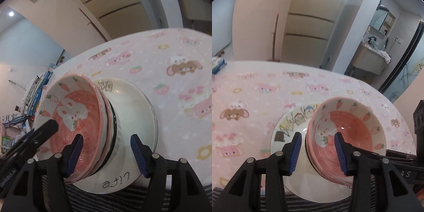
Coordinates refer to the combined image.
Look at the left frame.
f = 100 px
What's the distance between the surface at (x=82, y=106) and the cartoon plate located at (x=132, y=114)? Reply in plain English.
roughly 7.5 centimetres
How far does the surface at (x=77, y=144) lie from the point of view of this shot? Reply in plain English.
8.9 centimetres from the camera.
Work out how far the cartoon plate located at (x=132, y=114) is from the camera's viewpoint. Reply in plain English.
The camera is 14.2 centimetres from the cartoon plate located at (x=132, y=114).
